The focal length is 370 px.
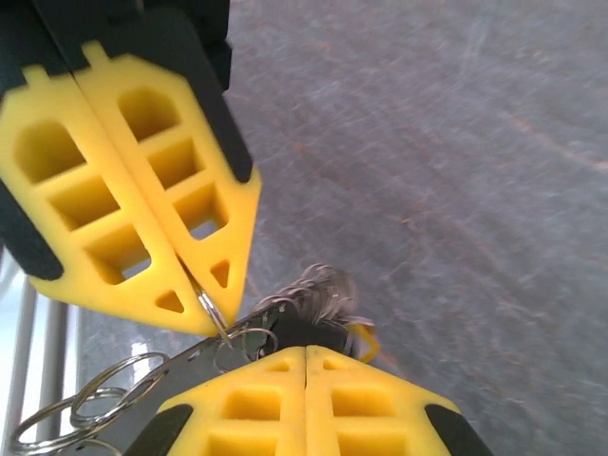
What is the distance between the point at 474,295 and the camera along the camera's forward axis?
24.6 cm

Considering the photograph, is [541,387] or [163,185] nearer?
[163,185]

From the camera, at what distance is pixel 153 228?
7.9 cm

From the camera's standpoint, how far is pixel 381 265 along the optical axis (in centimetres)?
26.3

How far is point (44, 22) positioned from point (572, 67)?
48.3 cm

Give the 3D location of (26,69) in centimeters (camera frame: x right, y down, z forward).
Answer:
(-5.3, -2.9, 6.9)

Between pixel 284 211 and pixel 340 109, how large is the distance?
0.452 feet

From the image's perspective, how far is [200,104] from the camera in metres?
0.083

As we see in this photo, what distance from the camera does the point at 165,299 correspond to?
0.274 feet

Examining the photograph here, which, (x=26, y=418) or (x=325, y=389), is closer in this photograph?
(x=325, y=389)

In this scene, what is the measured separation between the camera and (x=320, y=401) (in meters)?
0.065

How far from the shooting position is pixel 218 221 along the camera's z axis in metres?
0.100

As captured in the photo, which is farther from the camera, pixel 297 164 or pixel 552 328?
pixel 297 164

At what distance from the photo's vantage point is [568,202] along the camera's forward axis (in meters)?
0.288

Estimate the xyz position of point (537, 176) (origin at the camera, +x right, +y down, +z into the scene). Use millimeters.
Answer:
(190, -40, 306)

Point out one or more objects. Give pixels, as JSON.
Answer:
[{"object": "keyring", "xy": [210, 313]}]

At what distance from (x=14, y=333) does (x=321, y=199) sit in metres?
0.235

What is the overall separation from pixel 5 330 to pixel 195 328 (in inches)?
9.82
